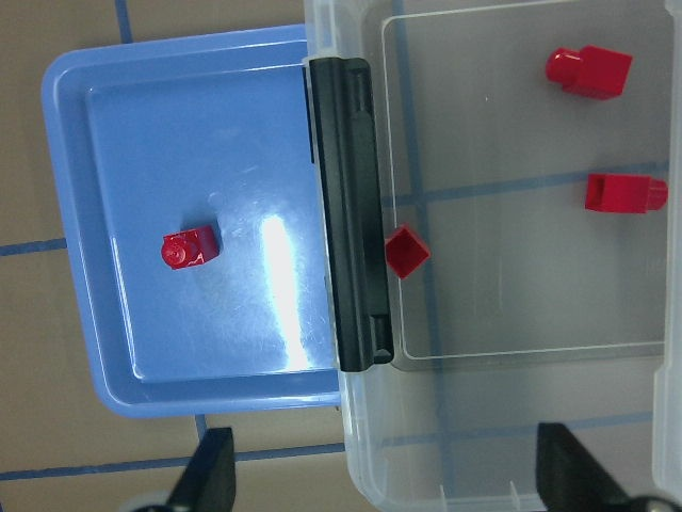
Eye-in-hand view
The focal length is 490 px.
Compute the depth of the surface at (177, 112) in camera coordinates. Answer: 43.0 centimetres
Can you estimate how far the surface at (132, 392) is from the surface at (415, 393)? Answer: 27.3 centimetres
In this picture, how far from the camera is the surface at (352, 142)? Answer: 28.7 centimetres
